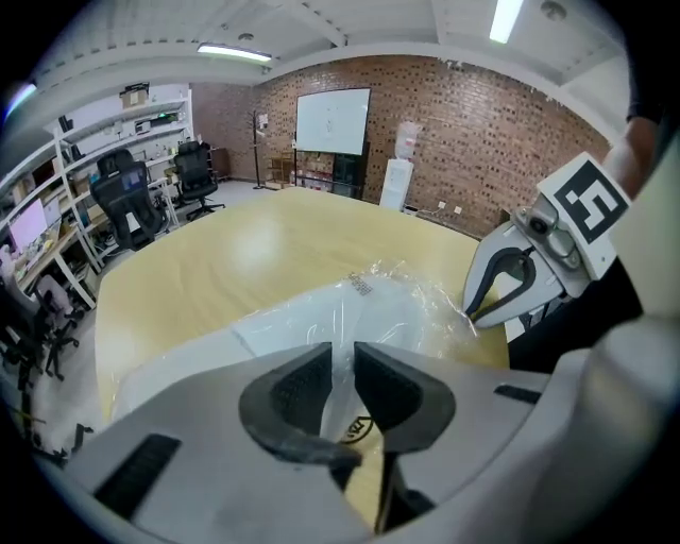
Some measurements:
Query: Work out how far the surface at x=387, y=145 is from the camera's viewpoint. Use millimetres. Tell me briefly.
Result: 1953 millimetres from the camera.
Query: Work out how far the surface at x=313, y=167 is from the camera's viewpoint. Use millimetres. Tell me briefly.
Result: 2286 millimetres from the camera.
Query: Work out how far the surface at x=235, y=324 is from the camera's viewpoint. Use millimetres. Tell me briefly.
Result: 131 millimetres from the camera.
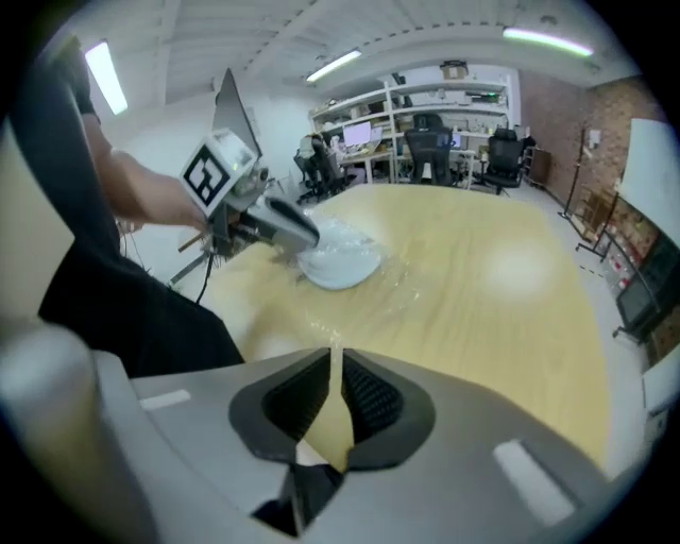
Query: Work out how far the surface at x=367, y=149 is from the camera's viewpoint. Use millimetres. Tell me briefly.
Result: 2153 millimetres from the camera.
Query: Work out how far the surface at x=461, y=332 is from the camera's viewpoint. Use millimetres. Tell me briefly.
Result: 121 millimetres from the camera.
Query: Work out how far the surface at x=326, y=188 is from the camera's viewpoint. Use millimetres. Tell me briefly.
Result: 2380 millimetres from the camera.
